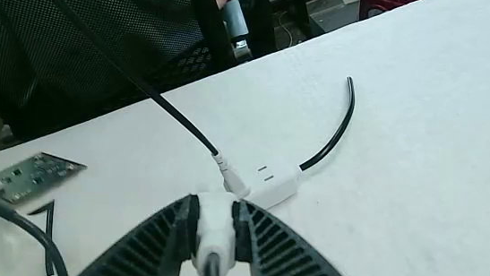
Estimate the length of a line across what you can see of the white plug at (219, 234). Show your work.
Actual size ≈ 1.1 cm
Edge pixels: (196, 233), (234, 236)
Apparent size = √((234 − 196)² + (236 − 233)²) = 38 px
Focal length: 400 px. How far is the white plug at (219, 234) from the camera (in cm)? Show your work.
Distance = focal length × actual size ÷ apparent size = 400 × 1.1 ÷ 38 = 11.6 cm
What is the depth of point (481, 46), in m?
0.343
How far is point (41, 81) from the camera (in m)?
0.614
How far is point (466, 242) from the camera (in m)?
0.230
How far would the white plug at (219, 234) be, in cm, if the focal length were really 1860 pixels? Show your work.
Distance = focal length × actual size ÷ apparent size = 1860 × 1.1 ÷ 38 = 53.8 cm
